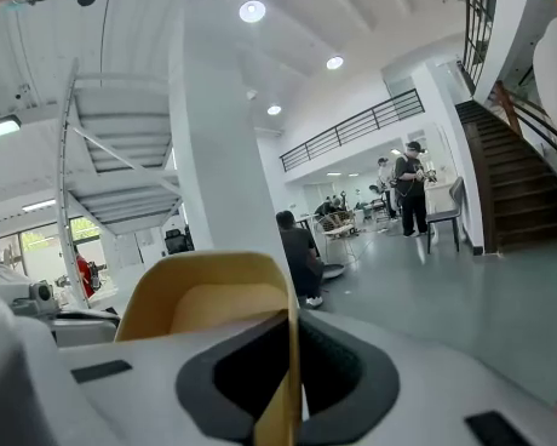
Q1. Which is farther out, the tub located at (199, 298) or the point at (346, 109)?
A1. The point at (346, 109).

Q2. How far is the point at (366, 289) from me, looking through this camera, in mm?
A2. 1592 mm.

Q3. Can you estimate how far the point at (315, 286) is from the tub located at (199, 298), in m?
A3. 1.429 m.

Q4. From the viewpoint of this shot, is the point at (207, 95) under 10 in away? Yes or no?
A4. No.

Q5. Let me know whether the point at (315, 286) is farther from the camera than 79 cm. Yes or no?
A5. Yes.

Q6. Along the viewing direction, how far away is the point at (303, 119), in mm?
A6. 5716 mm.

